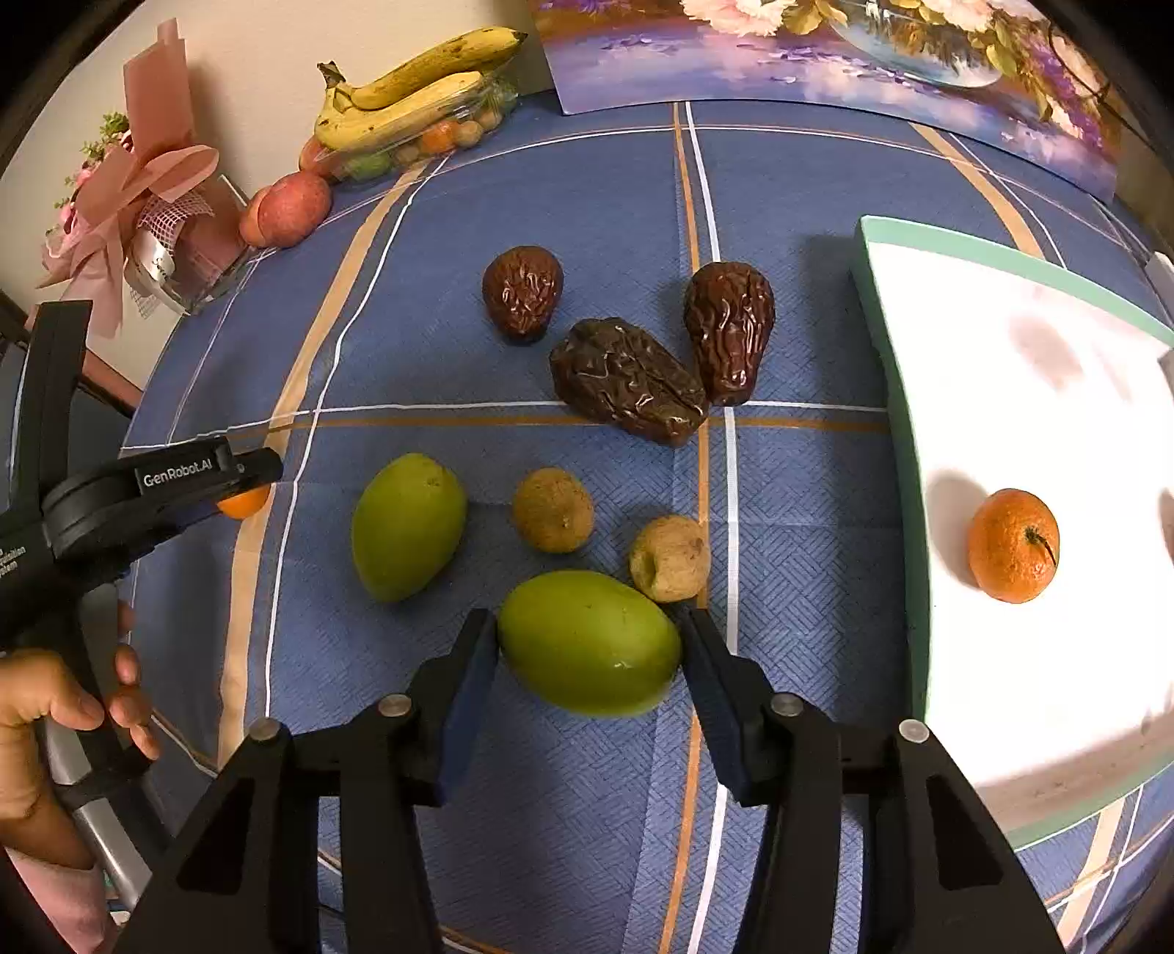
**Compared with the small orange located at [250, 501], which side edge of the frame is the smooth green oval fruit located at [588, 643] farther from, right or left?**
left

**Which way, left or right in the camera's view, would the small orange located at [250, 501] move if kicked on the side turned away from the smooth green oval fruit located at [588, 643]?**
right

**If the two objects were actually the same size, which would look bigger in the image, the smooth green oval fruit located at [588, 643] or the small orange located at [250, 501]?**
the smooth green oval fruit

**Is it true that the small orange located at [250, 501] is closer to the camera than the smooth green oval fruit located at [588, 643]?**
no

